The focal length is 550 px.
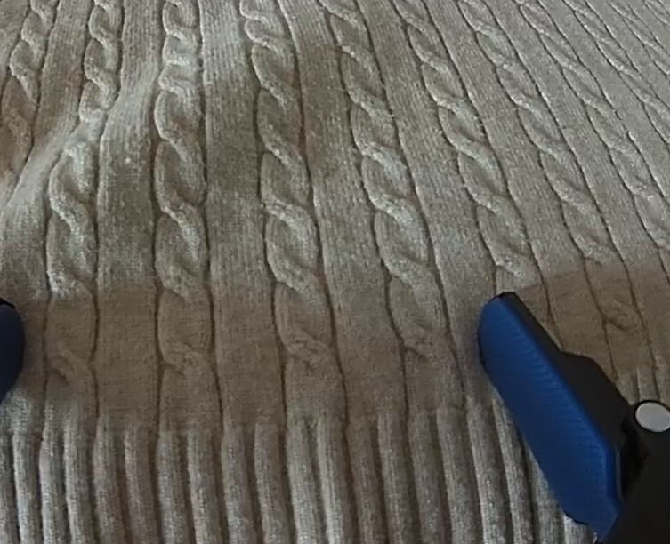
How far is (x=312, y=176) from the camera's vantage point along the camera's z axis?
0.132 m

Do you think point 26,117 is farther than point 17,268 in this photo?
Yes

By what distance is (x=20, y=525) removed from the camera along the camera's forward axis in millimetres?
85

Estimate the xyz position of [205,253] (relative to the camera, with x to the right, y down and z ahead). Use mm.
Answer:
(-28, -4, 117)

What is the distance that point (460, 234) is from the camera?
0.424 feet

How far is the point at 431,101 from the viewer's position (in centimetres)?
15.1

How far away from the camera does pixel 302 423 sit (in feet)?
0.342

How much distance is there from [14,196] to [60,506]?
0.231 ft

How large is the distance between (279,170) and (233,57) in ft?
0.135

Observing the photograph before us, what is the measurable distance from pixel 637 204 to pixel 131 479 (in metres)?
0.145

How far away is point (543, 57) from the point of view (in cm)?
17.0

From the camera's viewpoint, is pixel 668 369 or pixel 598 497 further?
pixel 668 369

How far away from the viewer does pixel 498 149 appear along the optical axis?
145 mm

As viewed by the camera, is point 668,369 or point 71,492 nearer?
point 71,492

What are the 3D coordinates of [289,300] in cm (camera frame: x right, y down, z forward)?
(-0.9, 0.6, 11.6)

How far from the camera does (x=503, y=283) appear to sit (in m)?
0.125

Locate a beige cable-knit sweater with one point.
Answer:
[256, 71]

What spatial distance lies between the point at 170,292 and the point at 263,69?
7.0 centimetres
